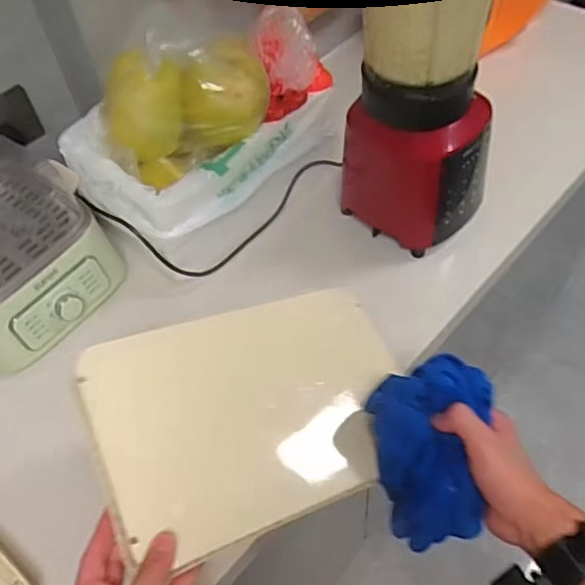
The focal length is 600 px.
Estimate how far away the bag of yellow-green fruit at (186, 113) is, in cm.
79.0
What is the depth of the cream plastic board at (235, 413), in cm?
58.3
